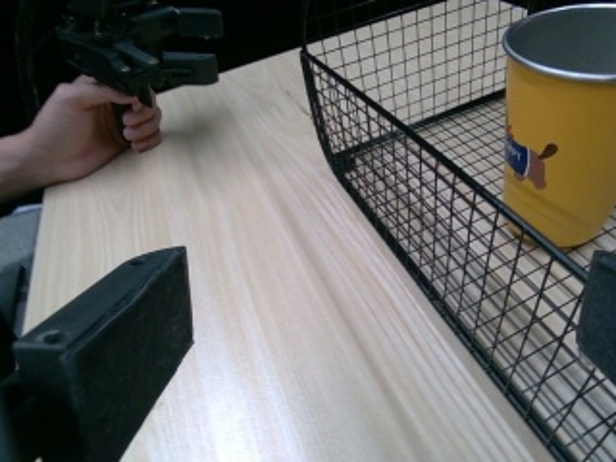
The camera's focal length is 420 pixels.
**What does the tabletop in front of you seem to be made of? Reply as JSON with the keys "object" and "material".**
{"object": "tabletop", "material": "wood or wood-look laminate"}

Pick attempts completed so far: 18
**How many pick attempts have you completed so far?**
18 pick attempts

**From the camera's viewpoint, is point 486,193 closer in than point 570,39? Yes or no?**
yes

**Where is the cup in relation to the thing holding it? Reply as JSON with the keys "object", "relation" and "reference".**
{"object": "cup", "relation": "in", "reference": "wire basket"}

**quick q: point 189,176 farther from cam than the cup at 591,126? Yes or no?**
yes

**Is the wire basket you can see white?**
No, the wire basket is black.

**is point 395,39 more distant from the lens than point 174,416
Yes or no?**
yes

